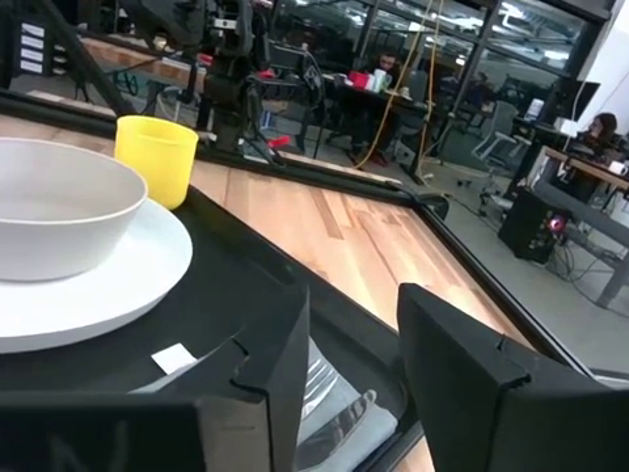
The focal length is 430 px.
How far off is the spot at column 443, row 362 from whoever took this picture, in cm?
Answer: Approximately 7.6 centimetres.
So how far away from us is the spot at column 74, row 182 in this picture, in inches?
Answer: 16.3 inches.
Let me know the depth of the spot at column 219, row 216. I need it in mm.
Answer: The spot at column 219, row 216 sits about 502 millimetres away.
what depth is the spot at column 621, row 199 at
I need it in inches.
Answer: 123.8 inches from the camera.
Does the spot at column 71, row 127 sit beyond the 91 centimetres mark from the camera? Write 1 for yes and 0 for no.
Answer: 0
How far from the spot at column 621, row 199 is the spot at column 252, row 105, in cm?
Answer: That's roughly 344.8 centimetres.
